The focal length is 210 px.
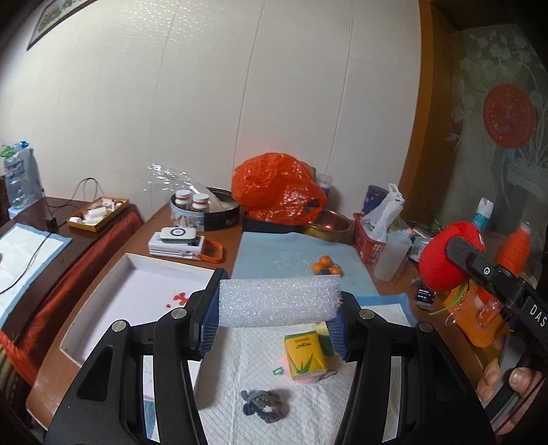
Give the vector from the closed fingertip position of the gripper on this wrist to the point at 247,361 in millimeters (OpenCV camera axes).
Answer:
(-41, 199, 170)

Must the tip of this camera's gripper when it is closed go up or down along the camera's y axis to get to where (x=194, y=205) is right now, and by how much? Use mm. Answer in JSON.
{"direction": "up", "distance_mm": 94}

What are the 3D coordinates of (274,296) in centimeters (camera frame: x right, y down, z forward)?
(0.1, 3.1, 8.6)

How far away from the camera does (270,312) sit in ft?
0.27

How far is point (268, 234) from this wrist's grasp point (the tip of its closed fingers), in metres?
0.53

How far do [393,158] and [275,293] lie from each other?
99.4cm

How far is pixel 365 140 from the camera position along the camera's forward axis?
2.623ft

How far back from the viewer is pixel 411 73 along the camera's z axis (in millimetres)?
637

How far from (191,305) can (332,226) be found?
28.79 inches

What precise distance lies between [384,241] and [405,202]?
379mm

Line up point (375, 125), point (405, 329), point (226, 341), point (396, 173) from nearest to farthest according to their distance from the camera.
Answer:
point (405, 329) < point (226, 341) < point (375, 125) < point (396, 173)

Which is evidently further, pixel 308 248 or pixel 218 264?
pixel 308 248

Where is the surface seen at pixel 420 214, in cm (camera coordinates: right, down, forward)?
(72.4, -4.7, 84.5)

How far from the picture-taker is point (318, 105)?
73.7cm

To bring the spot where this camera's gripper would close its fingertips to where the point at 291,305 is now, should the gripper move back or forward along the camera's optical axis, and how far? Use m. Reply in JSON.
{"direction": "back", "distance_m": 0.045}

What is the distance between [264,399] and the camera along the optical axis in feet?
0.71

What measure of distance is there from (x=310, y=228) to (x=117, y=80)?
1082 millimetres

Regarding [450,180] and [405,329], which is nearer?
[405,329]

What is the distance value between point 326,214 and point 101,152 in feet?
3.63

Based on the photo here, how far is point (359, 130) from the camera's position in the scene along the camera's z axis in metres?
0.78

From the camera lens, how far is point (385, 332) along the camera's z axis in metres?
0.06

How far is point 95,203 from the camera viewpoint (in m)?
0.77

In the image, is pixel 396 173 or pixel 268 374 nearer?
pixel 268 374

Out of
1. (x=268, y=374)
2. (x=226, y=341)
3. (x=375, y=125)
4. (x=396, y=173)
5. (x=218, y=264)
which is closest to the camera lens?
(x=268, y=374)

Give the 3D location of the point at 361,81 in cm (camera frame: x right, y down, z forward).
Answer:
(37.8, -60.2, 68.2)

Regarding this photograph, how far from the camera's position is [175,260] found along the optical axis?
498 mm

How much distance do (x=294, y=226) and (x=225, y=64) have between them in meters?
0.69
